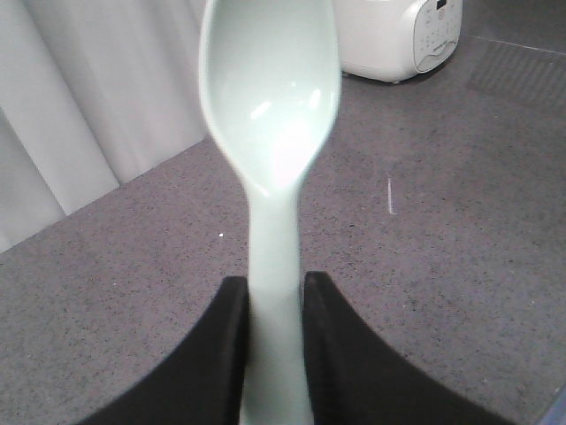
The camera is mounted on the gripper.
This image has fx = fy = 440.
Q1. How far away from the viewer does the spoon seen at [270, 96] sit (inches)?
A1. Its depth is about 5.3 in.

Q2. How far away from the viewer does the point at [425, 251] sit (inches)?
A2. Its depth is about 20.5 in.

Q3. How far away from the viewer does the point at [21, 139] sit (inches)?
A3. Its depth is about 24.4 in.

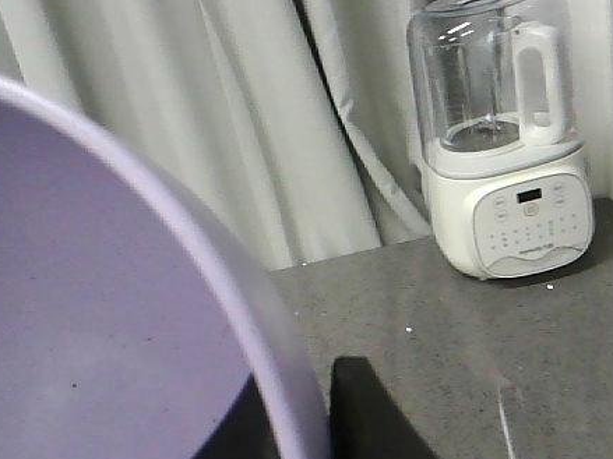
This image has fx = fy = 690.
Q4. How far away from the viewer does the point at [98, 112] sit (inches)?
A4. Its depth is about 41.4 in.

Q5. How far away from the viewer does the bowl seen at [38, 342] sit (inches)?
A5. Its depth is about 6.8 in.

Q6. How far away from the viewer does the point at [471, 370] sit (inches)?
A6. Its depth is about 31.1 in.

